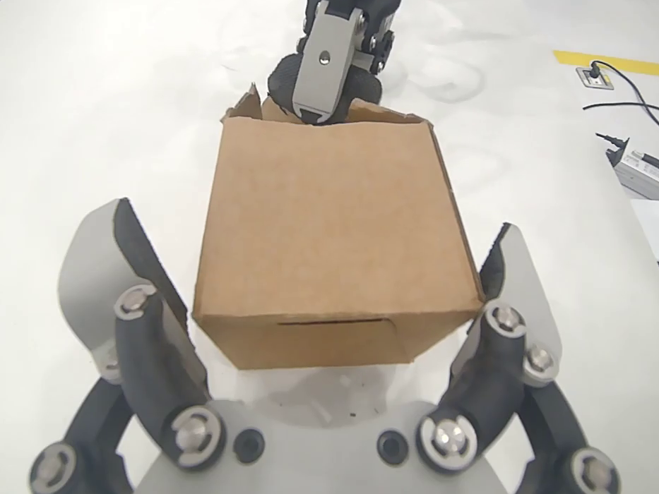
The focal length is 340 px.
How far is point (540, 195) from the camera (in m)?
0.222
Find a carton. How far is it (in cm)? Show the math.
Position in the image: (327, 226)
Endpoints: (205, 224), (471, 255)
Span in pixels = √((471 - 205)² + (255 - 224)²) = 268 px
Actual span ≈ 8.0 cm
Distance from the camera = focal length · actual span / span in pixels = 340 · 8.0 / 268 = 10.1 cm
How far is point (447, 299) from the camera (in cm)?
9.1
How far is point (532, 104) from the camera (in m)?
0.277
